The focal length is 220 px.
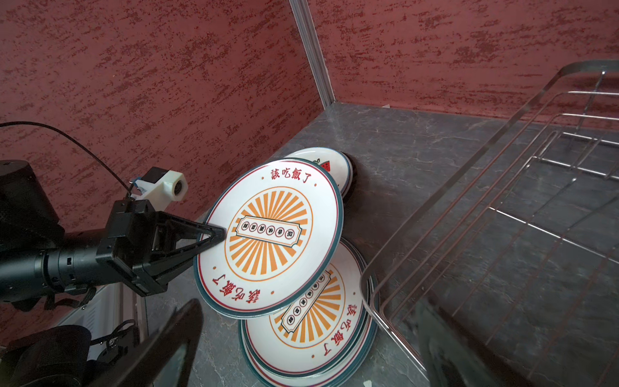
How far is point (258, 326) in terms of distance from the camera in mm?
295

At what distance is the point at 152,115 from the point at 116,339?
426 millimetres

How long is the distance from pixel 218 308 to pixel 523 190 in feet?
1.372

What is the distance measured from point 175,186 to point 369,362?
323 mm

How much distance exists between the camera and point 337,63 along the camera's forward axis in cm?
66.1

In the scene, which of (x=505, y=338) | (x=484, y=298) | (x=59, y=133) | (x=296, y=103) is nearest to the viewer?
(x=505, y=338)

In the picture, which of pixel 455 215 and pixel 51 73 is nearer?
pixel 455 215

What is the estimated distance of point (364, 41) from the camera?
0.548 m

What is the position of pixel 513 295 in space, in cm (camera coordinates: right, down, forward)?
(22.9, 11.1, 23.9)

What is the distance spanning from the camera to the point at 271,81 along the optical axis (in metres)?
0.644

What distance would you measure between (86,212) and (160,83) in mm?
316

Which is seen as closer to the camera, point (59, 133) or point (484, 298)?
point (484, 298)

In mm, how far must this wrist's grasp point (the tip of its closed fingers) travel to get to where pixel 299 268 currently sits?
116

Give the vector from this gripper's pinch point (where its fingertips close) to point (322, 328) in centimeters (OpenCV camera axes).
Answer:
(2.2, 11.2, 17.5)

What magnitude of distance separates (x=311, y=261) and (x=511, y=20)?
1.526 ft

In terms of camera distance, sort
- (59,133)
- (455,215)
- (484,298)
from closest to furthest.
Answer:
1. (484,298)
2. (455,215)
3. (59,133)

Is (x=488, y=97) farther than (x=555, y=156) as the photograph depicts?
Yes

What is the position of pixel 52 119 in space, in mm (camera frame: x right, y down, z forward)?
(-480, -121, 409)

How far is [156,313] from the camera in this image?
41.5 cm

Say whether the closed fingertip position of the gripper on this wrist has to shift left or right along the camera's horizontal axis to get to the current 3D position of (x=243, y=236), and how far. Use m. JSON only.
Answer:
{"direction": "left", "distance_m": 0.073}

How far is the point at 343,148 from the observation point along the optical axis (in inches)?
21.34

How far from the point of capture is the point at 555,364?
19.6 centimetres

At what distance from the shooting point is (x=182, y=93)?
52.2 cm

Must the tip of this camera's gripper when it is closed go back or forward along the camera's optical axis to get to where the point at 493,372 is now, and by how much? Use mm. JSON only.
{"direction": "back", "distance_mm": 35}

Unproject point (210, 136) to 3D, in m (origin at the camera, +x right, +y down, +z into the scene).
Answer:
(-0.258, -0.131, 0.590)

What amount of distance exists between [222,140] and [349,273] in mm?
492

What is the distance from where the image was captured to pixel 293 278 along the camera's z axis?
8.01 inches
